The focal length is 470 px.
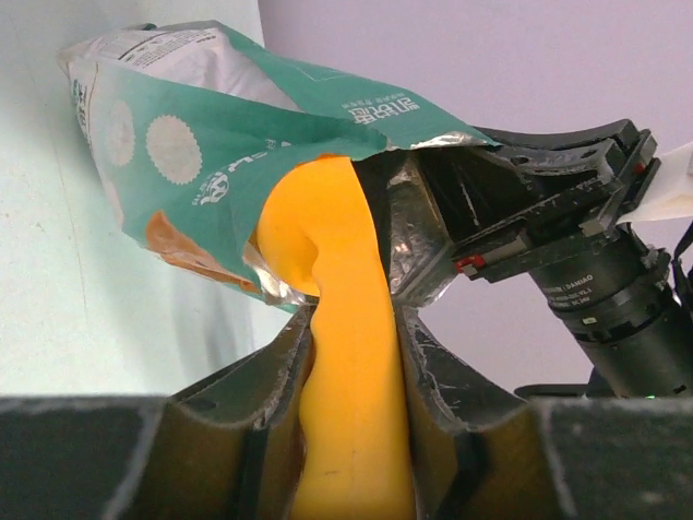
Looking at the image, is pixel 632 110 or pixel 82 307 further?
pixel 632 110

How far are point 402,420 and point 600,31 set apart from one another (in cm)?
81.2

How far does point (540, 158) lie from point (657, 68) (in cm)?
64.0

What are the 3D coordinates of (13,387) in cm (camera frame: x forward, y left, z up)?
(35.8, 24.9, -9.5)

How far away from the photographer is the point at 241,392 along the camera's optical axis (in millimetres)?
84

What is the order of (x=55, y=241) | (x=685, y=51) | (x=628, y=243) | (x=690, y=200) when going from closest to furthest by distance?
(x=690, y=200), (x=628, y=243), (x=55, y=241), (x=685, y=51)

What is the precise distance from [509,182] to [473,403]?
0.182 m

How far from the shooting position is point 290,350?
0.355 ft

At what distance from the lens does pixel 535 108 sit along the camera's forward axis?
0.744 metres

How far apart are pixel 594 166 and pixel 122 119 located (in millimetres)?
280

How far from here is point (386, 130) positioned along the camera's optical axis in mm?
236

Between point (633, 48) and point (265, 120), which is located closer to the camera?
point (265, 120)

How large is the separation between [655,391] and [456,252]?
126 millimetres

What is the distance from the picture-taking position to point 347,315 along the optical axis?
0.407 feet

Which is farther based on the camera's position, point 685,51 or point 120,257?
point 685,51

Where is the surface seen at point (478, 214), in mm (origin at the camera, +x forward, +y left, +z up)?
(257, -73, 25)

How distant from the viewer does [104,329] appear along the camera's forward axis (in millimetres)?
439

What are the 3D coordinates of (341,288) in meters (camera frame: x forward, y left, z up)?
(0.135, 0.001, -0.008)

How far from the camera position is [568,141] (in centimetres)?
23.0

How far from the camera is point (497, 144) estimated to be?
0.242m

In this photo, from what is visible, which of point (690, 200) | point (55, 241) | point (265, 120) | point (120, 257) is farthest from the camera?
point (120, 257)

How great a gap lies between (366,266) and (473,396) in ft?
0.226

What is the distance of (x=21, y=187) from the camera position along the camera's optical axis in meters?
0.381
